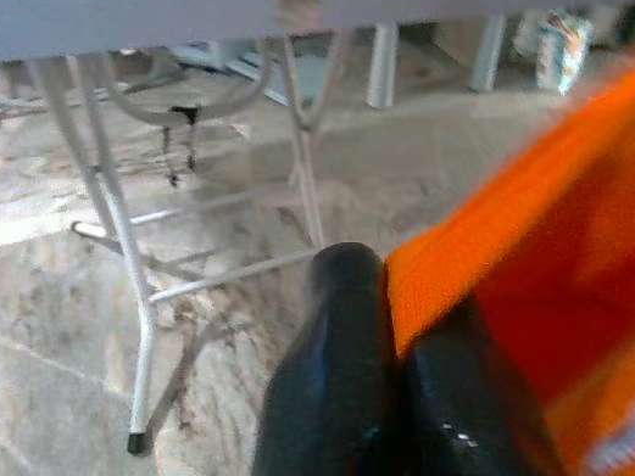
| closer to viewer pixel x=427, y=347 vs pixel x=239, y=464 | Pixel x=427, y=347 |
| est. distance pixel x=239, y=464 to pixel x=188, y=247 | 52.9 centimetres |
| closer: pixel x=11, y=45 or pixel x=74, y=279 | Pixel x=11, y=45 |
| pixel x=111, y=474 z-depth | 81.7 centimetres |
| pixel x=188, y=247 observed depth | 118.4 centimetres |
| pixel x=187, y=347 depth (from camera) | 98.9 centimetres |
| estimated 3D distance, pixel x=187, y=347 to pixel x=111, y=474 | 25.2 centimetres |
